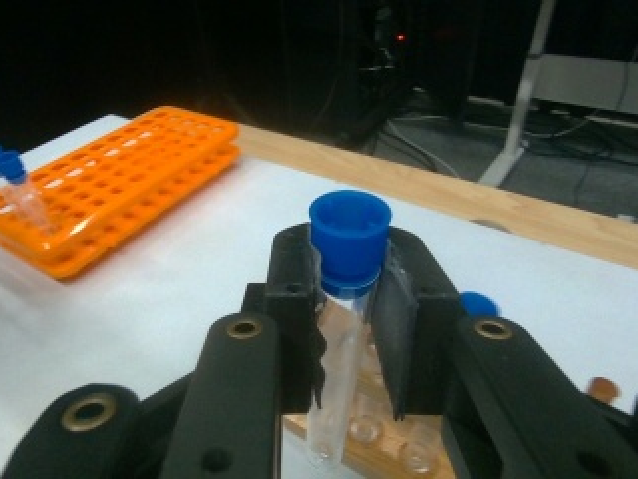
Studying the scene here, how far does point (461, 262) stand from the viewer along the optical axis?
0.355 m

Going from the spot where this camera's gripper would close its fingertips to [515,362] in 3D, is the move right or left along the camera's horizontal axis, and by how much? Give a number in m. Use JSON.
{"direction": "right", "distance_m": 0.023}

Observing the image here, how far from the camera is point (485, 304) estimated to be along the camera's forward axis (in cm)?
15.6

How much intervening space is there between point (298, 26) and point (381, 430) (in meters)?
1.457

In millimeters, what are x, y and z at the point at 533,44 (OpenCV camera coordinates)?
(689, -626, 1417)

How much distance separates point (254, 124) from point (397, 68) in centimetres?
71.8

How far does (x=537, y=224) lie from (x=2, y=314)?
1.545 feet

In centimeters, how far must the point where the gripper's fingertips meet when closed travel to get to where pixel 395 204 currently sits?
31.8

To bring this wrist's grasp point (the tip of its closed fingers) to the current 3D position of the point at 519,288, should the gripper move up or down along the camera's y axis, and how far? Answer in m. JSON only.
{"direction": "down", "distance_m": 0.030}

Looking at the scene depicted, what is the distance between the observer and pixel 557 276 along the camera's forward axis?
338mm

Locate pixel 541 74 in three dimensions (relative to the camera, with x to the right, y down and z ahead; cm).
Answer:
(75.0, -55.7, 149.0)

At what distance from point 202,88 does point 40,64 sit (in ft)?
2.058

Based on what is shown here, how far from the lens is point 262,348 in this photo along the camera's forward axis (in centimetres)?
6.3

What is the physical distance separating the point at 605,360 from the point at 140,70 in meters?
1.508

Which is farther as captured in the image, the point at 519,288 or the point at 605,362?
the point at 519,288

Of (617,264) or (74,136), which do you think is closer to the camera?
(617,264)

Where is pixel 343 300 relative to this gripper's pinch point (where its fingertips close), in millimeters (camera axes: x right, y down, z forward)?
(1, 5, -31)

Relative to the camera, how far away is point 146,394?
0.271m

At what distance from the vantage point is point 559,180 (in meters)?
1.562

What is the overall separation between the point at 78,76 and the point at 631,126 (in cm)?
206.6

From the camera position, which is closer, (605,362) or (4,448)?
(4,448)

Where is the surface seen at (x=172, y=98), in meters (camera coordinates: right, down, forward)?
(-0.541, -0.518, 1.570)

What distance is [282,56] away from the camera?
4.987 ft

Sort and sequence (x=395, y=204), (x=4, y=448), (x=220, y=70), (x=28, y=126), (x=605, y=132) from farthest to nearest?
(x=605, y=132), (x=220, y=70), (x=28, y=126), (x=395, y=204), (x=4, y=448)

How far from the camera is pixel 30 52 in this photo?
106.1cm

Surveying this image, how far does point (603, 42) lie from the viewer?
1565 millimetres

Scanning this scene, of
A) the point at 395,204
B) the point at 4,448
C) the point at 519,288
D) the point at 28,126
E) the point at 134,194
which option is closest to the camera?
the point at 4,448
